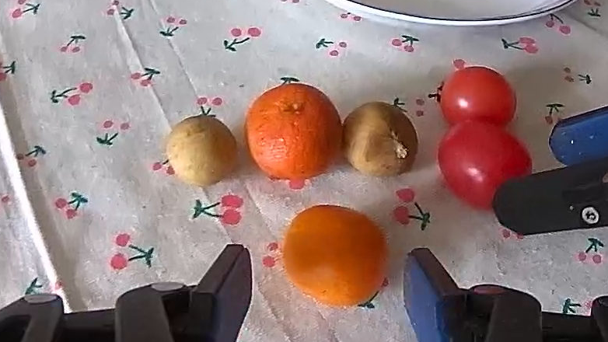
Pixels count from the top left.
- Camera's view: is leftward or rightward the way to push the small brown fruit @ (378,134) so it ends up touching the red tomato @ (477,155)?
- Rightward.
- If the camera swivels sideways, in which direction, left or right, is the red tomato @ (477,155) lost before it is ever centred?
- Left.
